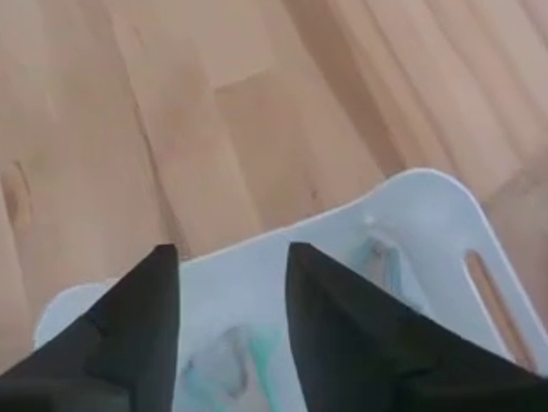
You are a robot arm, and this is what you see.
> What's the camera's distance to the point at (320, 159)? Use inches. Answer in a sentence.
Looking through the camera, the point at (320, 159) is about 13.2 inches away.
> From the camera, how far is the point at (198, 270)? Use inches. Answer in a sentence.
In camera coordinates, the point at (198, 270) has a depth of 10.3 inches.
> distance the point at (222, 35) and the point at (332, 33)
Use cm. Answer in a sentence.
The point at (332, 33) lies at a distance from the point at (222, 35) of about 7.0 centimetres.
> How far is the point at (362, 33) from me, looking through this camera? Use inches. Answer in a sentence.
The z-distance from the camera to the point at (362, 33) is 14.2 inches.
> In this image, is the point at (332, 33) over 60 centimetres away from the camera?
no
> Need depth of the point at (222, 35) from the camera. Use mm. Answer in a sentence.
Relative to the camera, the point at (222, 35) sits at a depth of 352 millimetres.
